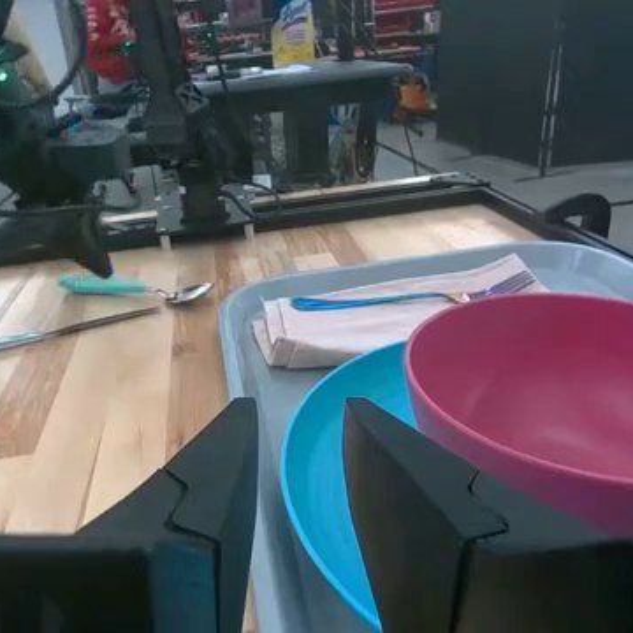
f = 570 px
Query: Hey, is the grey-blue tray @ (299,605) within 200mm of your fingertips right now? Answer yes or no.
Result: yes
Query: Hey, is the pink bowl @ (607,403) within 100mm of your fingertips right now? Answer yes or no.
Result: no
Query: Hey, is the blue plate @ (370,377) within 590mm of your fingertips right now? Answer yes or no.
Result: yes
